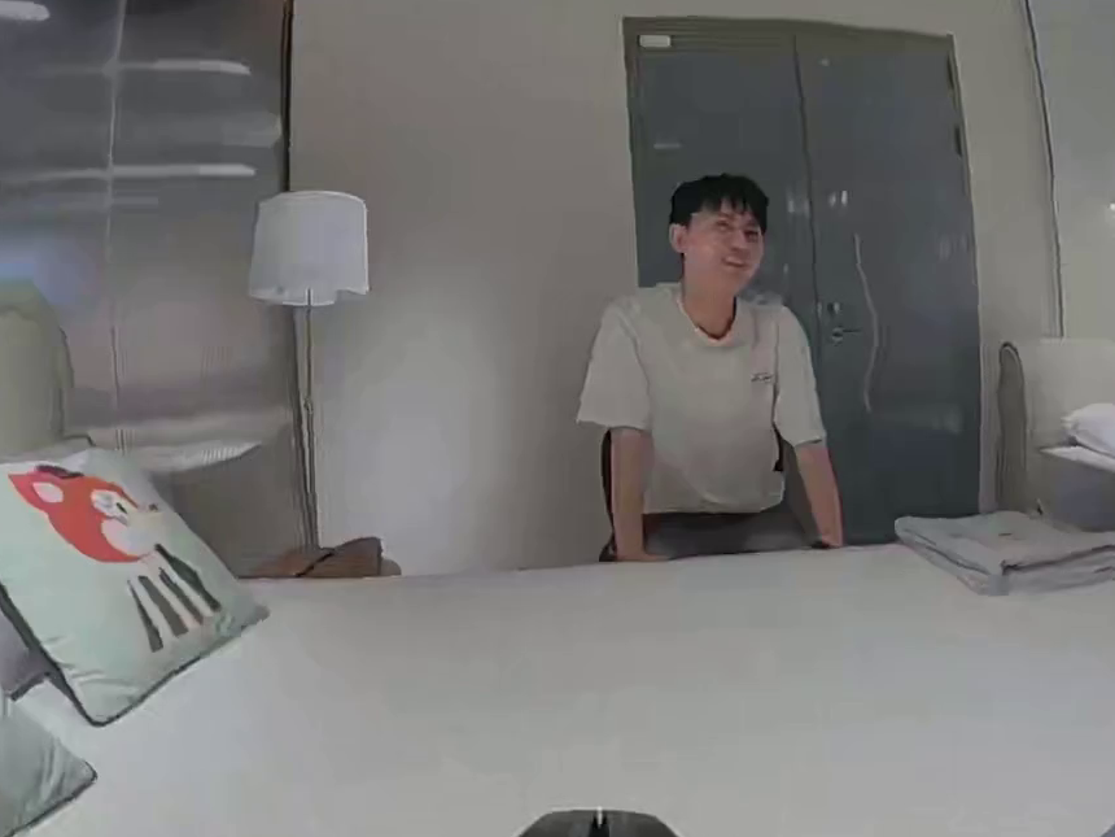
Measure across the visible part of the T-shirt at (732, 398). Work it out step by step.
Physical size ≈ 47.2 cm
Opposite edges: (581, 400), (815, 397)
Apparent size = √((815 - 581)² + (400 - 397)²) = 234 px
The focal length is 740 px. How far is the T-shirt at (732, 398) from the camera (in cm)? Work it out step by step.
Depth = focal length · physical size / apparent size = 740 · 47.2 / 234 = 149.3 cm
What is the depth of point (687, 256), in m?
1.378
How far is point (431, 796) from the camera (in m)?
0.589
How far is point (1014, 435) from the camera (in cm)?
278.3
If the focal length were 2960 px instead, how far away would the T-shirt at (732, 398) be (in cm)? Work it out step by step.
Depth = focal length · physical size / apparent size = 2960 · 47.2 / 234 = 597.1 cm
